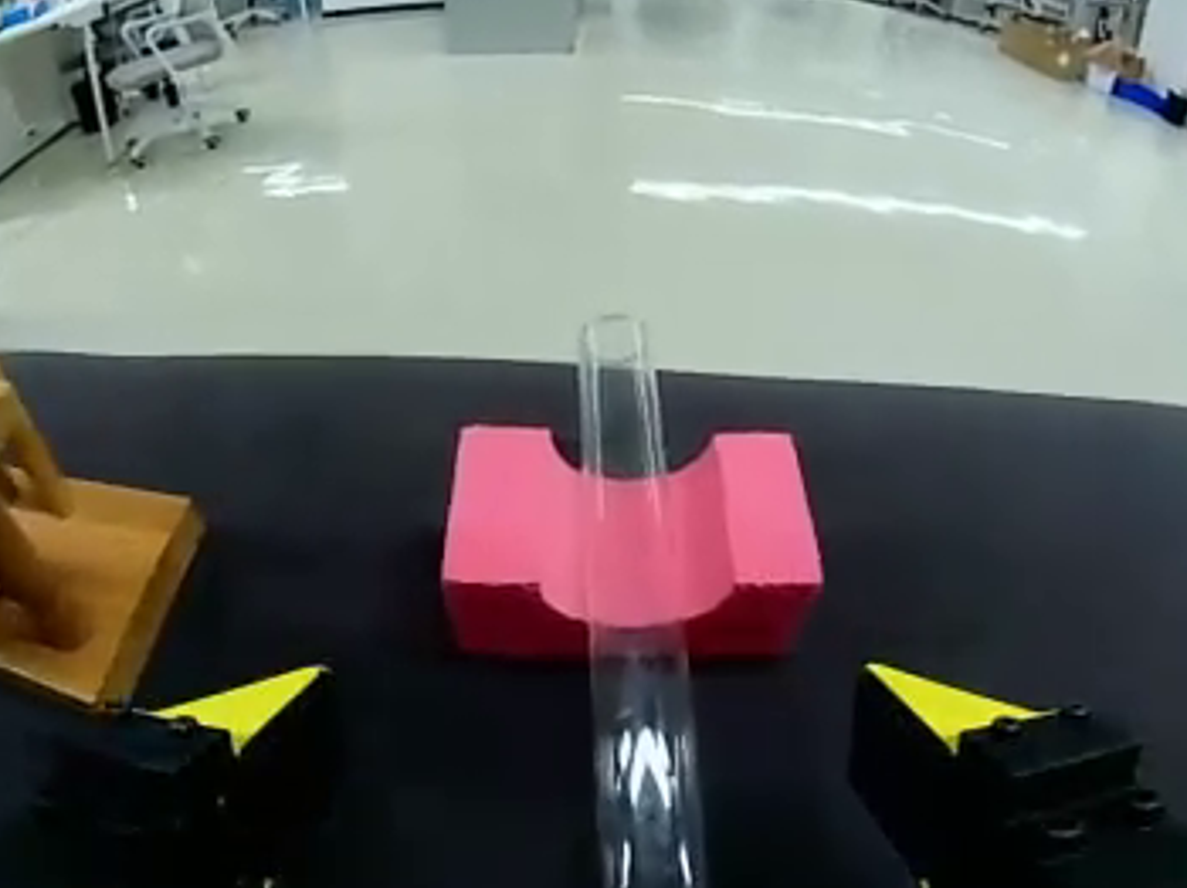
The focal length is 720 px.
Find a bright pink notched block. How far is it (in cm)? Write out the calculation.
Location: (734, 571)
Opposite edges: (445, 543), (815, 543)
Size in pixels = 815 - 445 = 370 px
Actual size ~ 7.9 cm
Depth = focal length * actual size / size in pixels = 720 * 7.9 / 370 = 15.4 cm
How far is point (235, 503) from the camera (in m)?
0.19
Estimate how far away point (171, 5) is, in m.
2.38
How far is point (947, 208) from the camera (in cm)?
234.7
